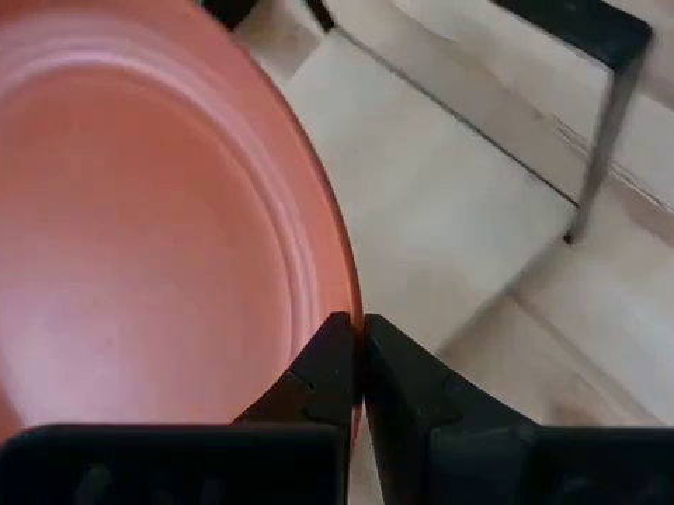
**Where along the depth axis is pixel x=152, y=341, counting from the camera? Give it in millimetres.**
It's about 137 mm away.

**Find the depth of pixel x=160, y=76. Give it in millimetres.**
That's 123 mm.

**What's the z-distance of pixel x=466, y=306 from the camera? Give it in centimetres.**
About 23.8 cm from the camera.

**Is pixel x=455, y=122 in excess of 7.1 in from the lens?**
Yes

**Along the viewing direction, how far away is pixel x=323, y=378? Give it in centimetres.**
7.1 cm, roughly.

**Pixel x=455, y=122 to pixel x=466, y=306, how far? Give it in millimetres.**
Approximately 104 mm.

